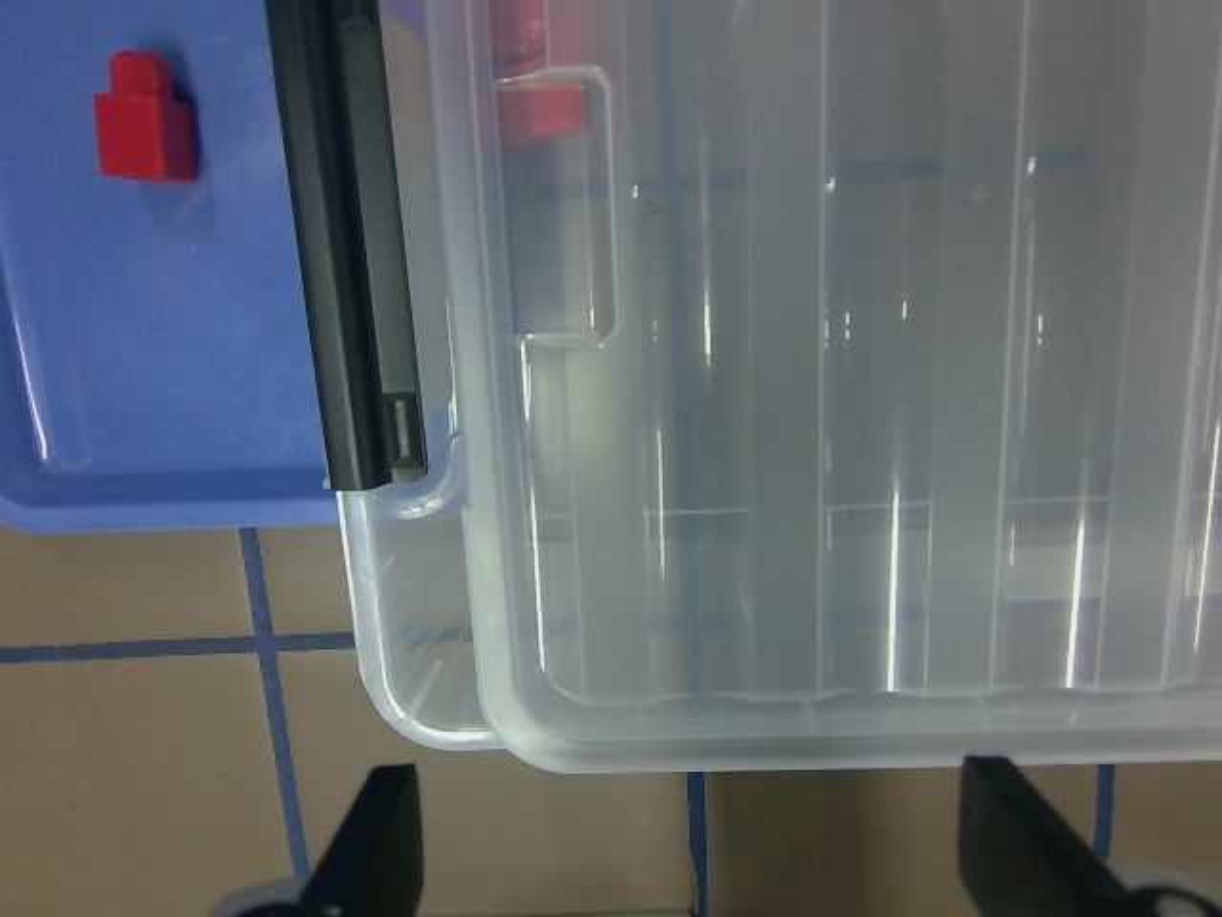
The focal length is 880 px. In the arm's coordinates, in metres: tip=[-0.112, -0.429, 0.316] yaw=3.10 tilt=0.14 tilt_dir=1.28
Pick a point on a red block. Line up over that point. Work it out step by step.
Red block: at (147, 134)
Going straight down, the gripper lands at: (660, 437)
Offset right in the image ≈ -0.237 m
Offset up in the image ≈ 0.146 m
Image right, in the arm's axes = (cos(yaw), sin(yaw)) = (cos(3.10), sin(3.10)) = (-0.999, 0.042)
Image up, in the arm's axes = (-sin(yaw), cos(yaw)) = (-0.042, -0.999)
Move = offset right * image right + offset up * image up = -0.237 * (-0.999, 0.042) + 0.146 * (-0.042, -0.999) = (0.231, -0.156) m
Target = tip + move = (-0.112, -0.429) + (0.231, -0.156) = (0.119, -0.585) m
Distance to move = sqrt(0.231^2 + (-0.156)^2) = 0.279 m
Lined up before moving (within 0.02 m)? 0.279 >= 0.02, so no
